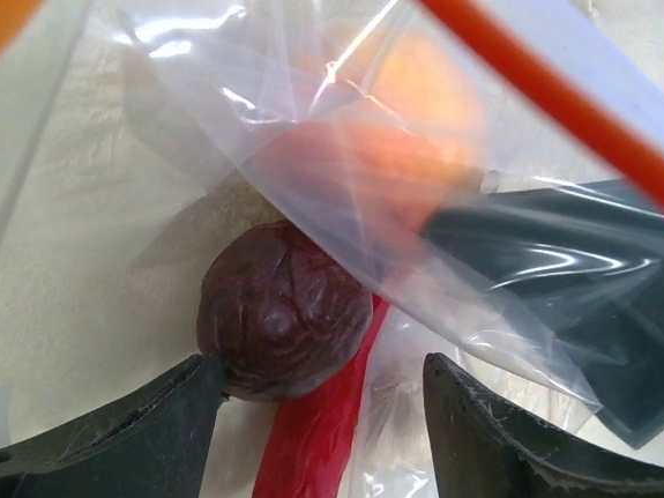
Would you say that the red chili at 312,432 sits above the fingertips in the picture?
no
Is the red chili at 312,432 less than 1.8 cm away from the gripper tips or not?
no
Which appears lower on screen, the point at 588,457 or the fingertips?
the point at 588,457
